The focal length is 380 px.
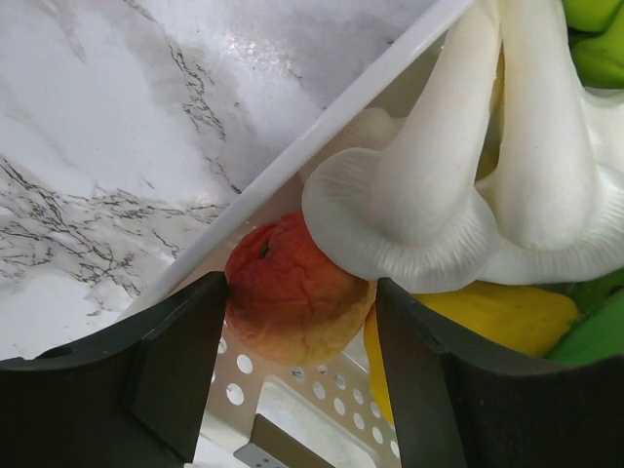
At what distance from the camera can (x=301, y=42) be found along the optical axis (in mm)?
158

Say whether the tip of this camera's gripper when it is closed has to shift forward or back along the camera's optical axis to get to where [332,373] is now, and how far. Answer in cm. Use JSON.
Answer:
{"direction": "forward", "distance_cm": 5.4}

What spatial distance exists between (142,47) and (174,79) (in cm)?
1.7

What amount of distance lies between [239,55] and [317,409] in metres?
0.161

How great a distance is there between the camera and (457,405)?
0.205 feet

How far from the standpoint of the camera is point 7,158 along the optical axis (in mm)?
181

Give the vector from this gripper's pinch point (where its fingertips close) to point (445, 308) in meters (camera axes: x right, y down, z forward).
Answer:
(0.059, 0.009, 0.005)

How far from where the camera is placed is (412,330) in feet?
0.302

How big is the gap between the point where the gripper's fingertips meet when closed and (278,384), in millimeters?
49

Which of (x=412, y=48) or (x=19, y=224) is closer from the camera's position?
(x=412, y=48)

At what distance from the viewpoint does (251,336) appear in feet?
0.478

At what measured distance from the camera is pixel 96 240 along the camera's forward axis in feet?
0.653

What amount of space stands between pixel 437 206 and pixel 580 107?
0.045m

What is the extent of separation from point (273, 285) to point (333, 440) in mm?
171

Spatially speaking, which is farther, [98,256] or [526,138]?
[98,256]

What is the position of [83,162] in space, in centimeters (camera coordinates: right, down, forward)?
(-11.1, -3.7, 18.1)

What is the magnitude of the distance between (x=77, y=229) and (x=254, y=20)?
0.447 feet

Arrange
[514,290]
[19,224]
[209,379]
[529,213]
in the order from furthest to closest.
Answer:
[19,224] > [514,290] > [209,379] > [529,213]

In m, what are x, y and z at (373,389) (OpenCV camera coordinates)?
(0.026, 0.067, 0.168)

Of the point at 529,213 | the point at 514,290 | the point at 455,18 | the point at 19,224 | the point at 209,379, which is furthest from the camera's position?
the point at 19,224

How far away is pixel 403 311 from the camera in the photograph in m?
0.104

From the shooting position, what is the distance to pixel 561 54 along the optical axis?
96 mm

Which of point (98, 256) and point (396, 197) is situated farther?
point (98, 256)

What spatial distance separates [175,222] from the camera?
0.635 ft

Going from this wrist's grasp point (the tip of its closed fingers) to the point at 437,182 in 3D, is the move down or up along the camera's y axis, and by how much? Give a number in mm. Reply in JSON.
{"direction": "up", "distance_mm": 33}

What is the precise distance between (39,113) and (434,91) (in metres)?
0.174

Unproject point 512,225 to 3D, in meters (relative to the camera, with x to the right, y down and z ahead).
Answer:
(0.057, -0.004, 0.110)
